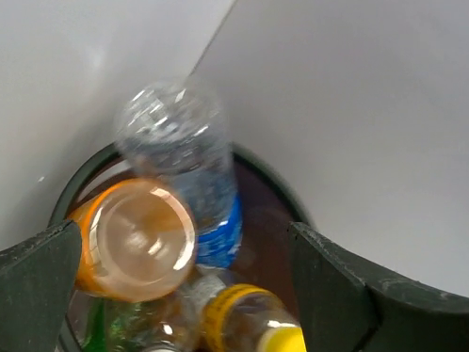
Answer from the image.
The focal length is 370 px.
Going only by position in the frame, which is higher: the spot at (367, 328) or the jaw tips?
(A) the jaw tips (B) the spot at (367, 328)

A

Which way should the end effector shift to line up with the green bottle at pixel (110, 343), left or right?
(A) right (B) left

B

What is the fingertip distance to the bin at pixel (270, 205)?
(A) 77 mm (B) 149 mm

B

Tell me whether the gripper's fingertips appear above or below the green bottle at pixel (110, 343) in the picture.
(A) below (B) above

B

